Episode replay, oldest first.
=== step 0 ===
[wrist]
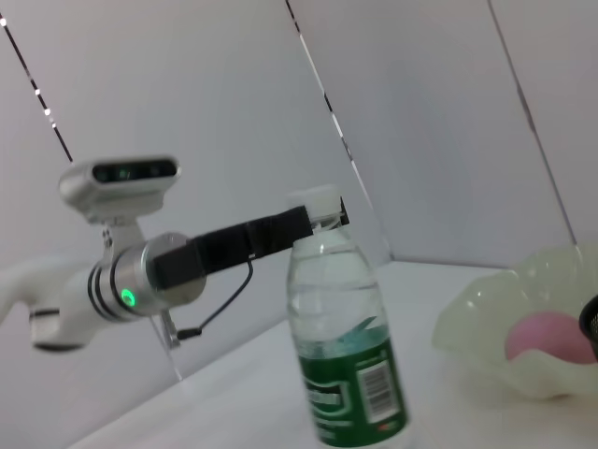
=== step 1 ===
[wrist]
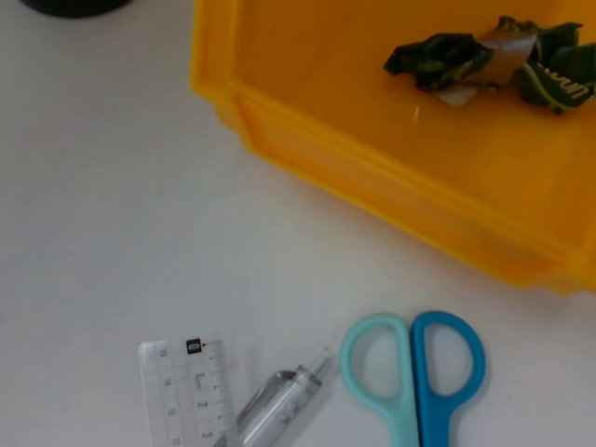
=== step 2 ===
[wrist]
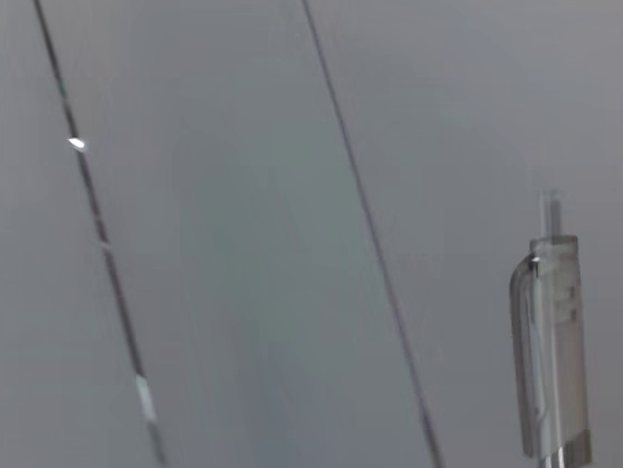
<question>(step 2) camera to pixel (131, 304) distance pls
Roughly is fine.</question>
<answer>29 inches</answer>
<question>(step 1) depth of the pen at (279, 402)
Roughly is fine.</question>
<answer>8 inches</answer>
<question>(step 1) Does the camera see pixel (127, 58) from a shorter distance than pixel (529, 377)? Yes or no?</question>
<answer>no</answer>
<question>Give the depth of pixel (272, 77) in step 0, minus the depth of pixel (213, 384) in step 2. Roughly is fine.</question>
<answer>9 inches</answer>
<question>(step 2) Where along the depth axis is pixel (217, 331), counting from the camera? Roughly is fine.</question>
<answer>26 inches</answer>
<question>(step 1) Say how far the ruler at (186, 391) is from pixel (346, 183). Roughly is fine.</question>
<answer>4 inches</answer>
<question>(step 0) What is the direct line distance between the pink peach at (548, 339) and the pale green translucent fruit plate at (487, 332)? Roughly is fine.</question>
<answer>4 inches</answer>
